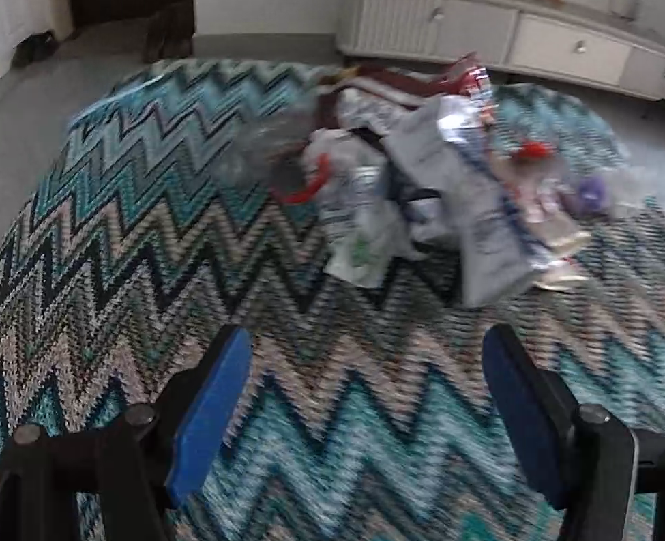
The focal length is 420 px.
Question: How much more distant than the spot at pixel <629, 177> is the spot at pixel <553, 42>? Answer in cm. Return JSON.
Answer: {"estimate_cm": 99.0}

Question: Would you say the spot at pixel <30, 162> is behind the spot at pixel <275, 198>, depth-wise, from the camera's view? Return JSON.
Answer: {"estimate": true}

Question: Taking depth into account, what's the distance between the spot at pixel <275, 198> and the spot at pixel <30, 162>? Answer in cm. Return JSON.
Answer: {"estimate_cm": 131.1}

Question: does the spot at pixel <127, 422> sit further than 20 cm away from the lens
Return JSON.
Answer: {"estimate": false}

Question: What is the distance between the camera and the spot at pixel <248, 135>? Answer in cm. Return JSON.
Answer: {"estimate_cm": 31.1}

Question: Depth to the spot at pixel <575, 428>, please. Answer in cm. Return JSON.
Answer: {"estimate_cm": 6.9}

